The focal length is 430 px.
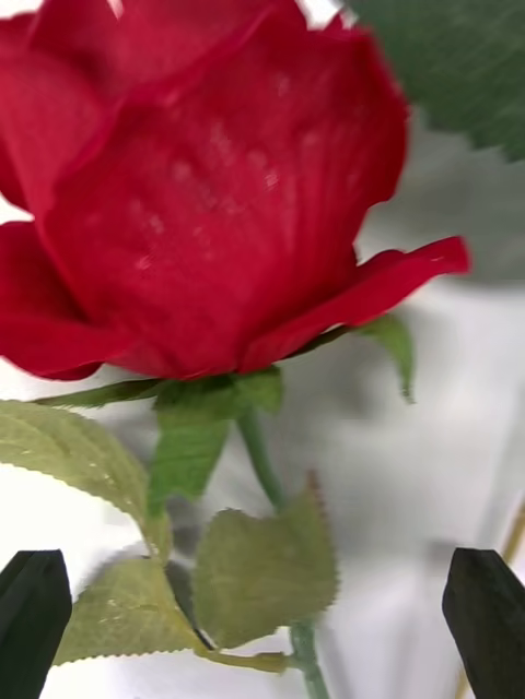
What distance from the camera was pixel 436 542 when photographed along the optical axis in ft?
0.395

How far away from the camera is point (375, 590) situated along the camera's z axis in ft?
0.400

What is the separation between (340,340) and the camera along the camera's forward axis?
11.6cm

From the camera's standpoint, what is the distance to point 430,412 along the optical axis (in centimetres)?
11.7

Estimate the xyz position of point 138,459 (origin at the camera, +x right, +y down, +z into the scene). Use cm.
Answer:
(-3.4, 3.1, 12.0)

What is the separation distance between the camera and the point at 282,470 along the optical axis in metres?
0.119

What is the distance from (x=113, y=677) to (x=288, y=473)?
0.270ft

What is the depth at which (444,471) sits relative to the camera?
118 mm

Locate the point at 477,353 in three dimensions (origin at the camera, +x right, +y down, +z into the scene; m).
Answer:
(0.059, 0.001, 0.115)

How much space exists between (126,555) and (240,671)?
0.048 metres

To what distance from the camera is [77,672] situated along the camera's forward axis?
12.7 cm

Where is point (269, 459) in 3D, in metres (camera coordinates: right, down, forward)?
(0.003, 0.030, 0.119)

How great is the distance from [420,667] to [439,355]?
0.302 ft

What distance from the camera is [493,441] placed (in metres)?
0.117

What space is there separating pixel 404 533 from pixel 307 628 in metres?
0.039

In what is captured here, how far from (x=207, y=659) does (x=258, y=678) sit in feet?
0.058

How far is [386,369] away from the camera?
0.116m

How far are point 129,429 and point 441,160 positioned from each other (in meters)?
0.111
